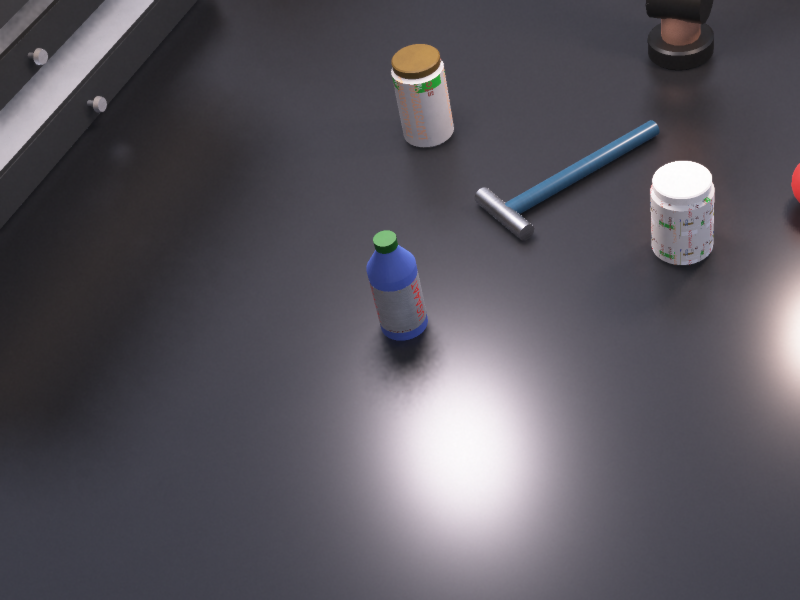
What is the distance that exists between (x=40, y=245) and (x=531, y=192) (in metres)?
0.77

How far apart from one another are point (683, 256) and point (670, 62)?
450mm

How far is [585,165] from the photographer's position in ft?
5.95

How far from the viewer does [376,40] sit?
7.142 ft

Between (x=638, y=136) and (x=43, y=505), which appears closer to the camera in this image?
(x=43, y=505)

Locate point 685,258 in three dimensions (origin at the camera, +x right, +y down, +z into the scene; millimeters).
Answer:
(383, -56, 1655)

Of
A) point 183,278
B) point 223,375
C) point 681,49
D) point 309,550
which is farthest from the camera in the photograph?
point 681,49

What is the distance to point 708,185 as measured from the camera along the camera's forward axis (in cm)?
159.3

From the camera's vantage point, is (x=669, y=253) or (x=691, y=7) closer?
(x=669, y=253)

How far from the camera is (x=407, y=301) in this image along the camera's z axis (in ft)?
5.29

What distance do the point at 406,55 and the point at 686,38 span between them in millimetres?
454

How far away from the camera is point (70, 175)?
2043 millimetres

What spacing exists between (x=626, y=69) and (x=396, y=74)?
0.40 meters

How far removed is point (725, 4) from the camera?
2082mm

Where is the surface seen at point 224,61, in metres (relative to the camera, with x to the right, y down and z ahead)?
(-0.314, -0.427, 2.209)

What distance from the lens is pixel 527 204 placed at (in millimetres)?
1784

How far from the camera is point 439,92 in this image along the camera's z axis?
1.87 metres
